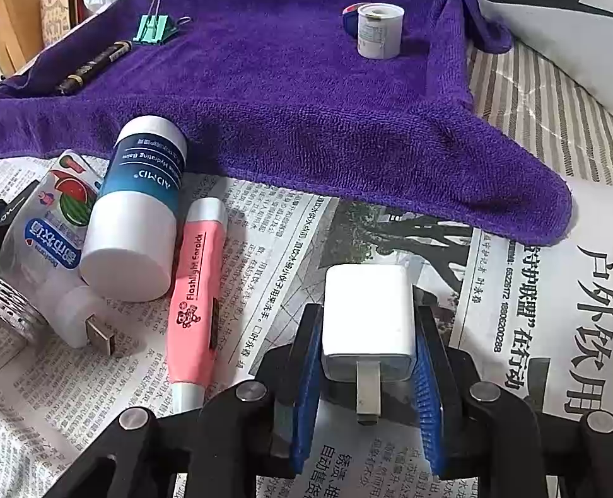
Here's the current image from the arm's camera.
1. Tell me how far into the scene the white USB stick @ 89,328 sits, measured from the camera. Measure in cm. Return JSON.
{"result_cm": 12.6}
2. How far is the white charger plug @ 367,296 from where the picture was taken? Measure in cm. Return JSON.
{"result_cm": 10.8}
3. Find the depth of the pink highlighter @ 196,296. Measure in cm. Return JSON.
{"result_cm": 13.0}
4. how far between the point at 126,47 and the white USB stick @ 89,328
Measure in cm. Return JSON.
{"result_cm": 26.7}
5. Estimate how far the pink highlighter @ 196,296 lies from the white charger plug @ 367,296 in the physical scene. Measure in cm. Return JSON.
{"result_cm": 6.0}
